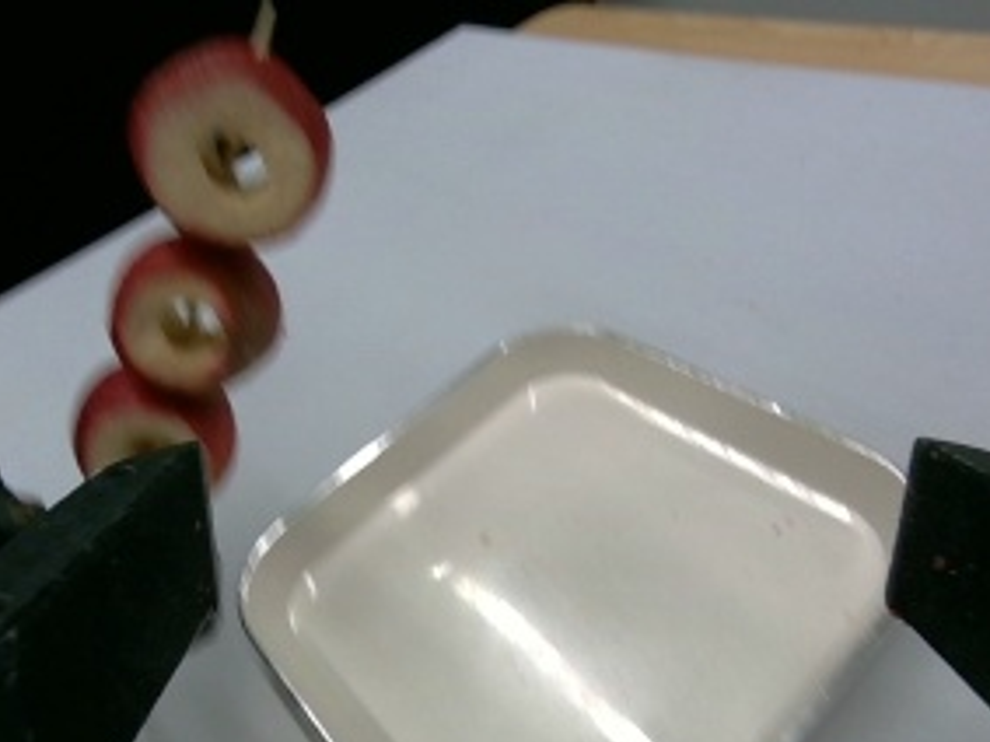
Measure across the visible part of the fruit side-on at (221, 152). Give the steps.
Physical size: about 3.1 cm
Edge pixels: (165, 209), (296, 78)
Size in pixels = sqrt((296 - 165)^2 + (209 - 78)^2) = 185 px
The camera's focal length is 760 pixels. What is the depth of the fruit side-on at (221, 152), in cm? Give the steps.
Distance = focal length * physical size / size in pixels = 760 * 3.1 / 185 = 12.7 cm
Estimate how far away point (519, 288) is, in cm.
32.5
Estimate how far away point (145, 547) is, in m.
0.08
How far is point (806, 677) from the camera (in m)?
0.18
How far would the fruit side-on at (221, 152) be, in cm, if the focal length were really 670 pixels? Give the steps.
Distance = focal length * physical size / size in pixels = 670 * 3.1 / 185 = 11.2 cm
